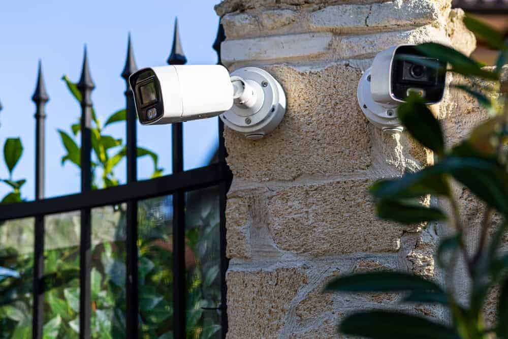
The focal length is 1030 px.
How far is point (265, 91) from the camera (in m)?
1.619
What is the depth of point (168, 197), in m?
2.000
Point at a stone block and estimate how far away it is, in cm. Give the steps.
Pixel: (330, 220)
Opposite edges: (269, 213), (413, 229)
Apparent size = √((413 - 269)² + (229 - 213)²) = 145 px
Physical size ≈ 22.3 cm
Depth = focal length · physical size / apparent size = 1030 · 22.3 / 145 = 158.4 cm
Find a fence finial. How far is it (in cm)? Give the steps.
Pixel: (129, 61)
Opposite edges: (126, 81), (130, 32)
Apparent size = √((130 - 126)² + (81 - 32)²) = 49 px
Physical size ≈ 10.1 cm
Depth = focal length · physical size / apparent size = 1030 · 10.1 / 49 = 212.3 cm
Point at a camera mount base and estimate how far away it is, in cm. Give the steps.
Pixel: (257, 108)
Opposite edges: (250, 139), (262, 69)
Apparent size = √((262 - 250)² + (139 - 69)²) = 71 px
Physical size ≈ 11.1 cm
Depth = focal length · physical size / apparent size = 1030 · 11.1 / 71 = 161.0 cm
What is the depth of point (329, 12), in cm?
162.7
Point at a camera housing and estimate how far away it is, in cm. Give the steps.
Pixel: (210, 97)
Opposite edges: (132, 89), (284, 104)
Apparent size = √((284 - 132)² + (104 - 89)²) = 153 px
Physical size ≈ 22.9 cm
Depth = focal length · physical size / apparent size = 1030 · 22.9 / 153 = 154.2 cm
